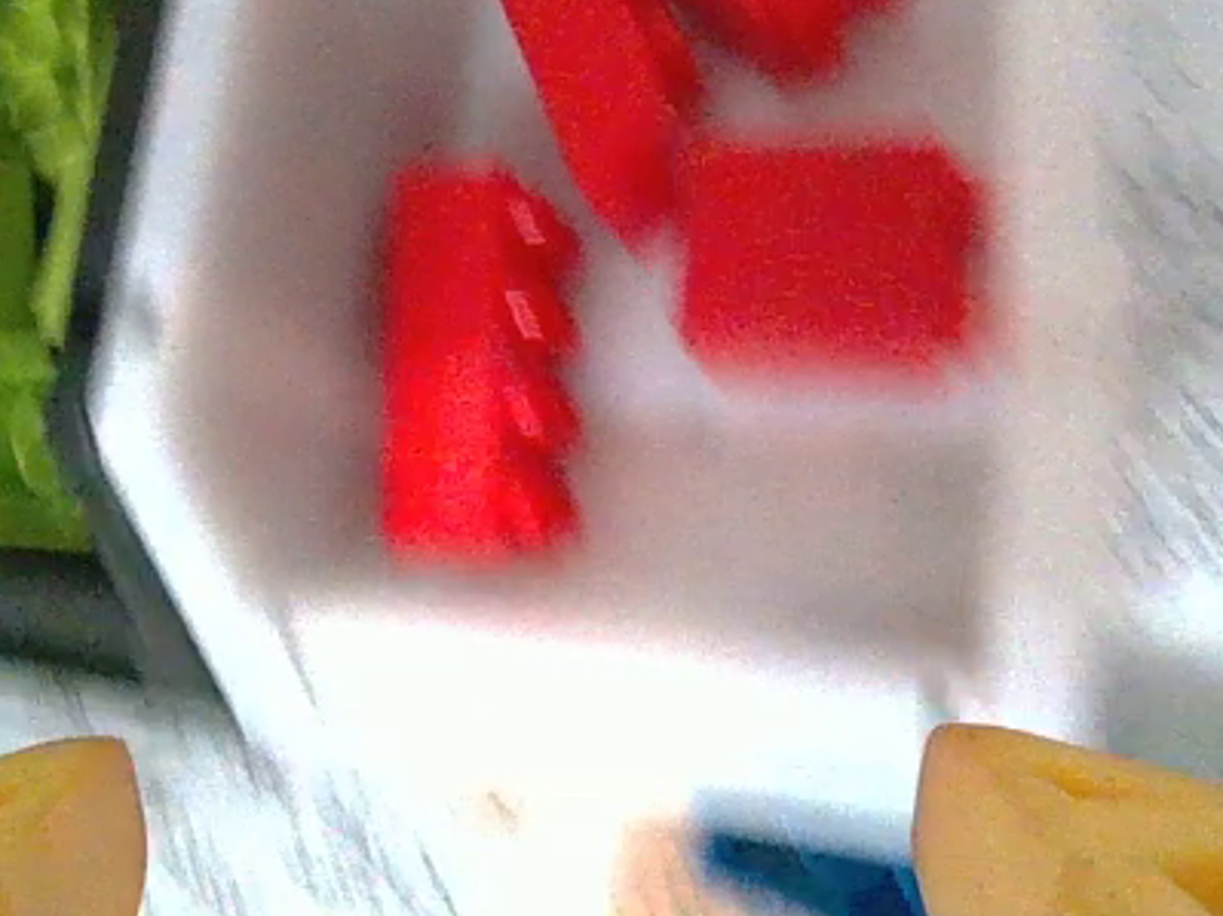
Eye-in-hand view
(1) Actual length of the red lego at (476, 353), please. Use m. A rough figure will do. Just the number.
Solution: 0.06
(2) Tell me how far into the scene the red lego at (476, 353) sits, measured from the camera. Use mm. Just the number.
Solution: 189
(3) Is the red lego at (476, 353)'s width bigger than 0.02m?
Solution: yes
